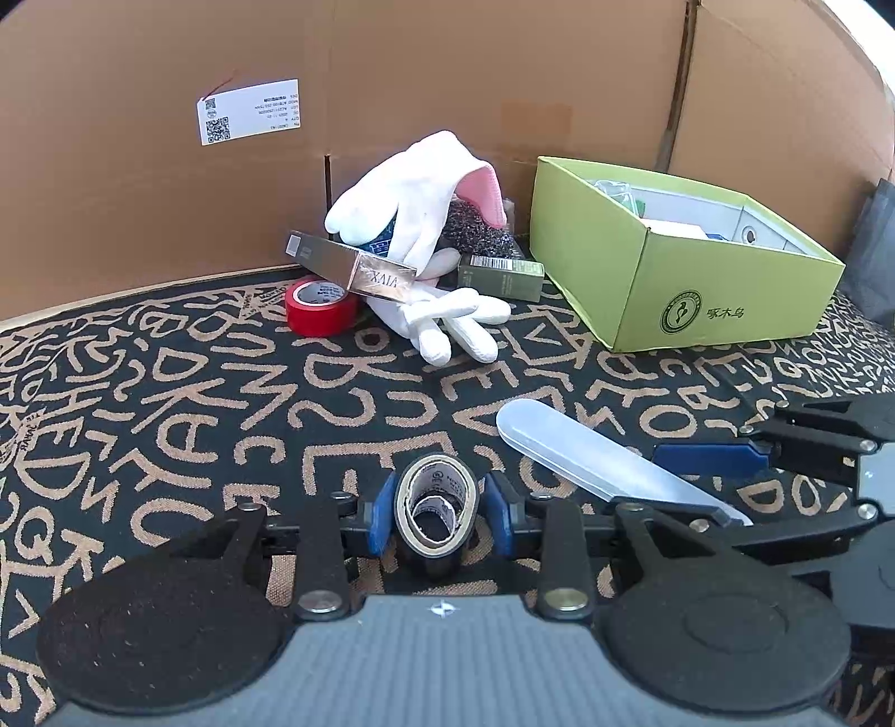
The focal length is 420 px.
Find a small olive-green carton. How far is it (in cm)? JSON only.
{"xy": [501, 277], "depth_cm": 28.5}
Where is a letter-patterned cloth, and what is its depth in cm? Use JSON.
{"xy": [224, 403], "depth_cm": 19.2}
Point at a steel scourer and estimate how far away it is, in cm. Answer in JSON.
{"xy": [481, 232], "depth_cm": 28.8}
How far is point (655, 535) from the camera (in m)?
0.084
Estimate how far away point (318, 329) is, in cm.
24.0
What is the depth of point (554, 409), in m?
0.201
